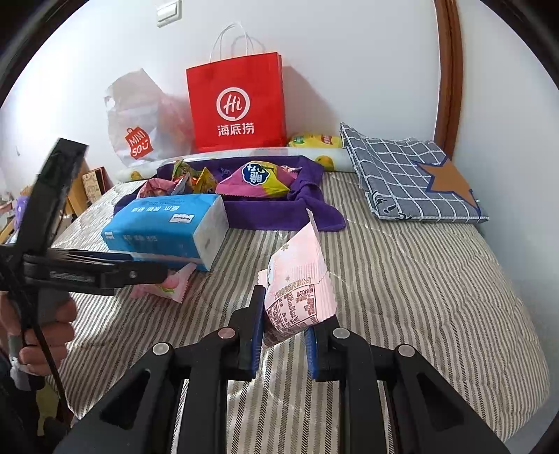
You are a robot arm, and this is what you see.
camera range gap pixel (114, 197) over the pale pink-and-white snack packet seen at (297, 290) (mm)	349
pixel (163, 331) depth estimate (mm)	167
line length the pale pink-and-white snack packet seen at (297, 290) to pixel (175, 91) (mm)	694
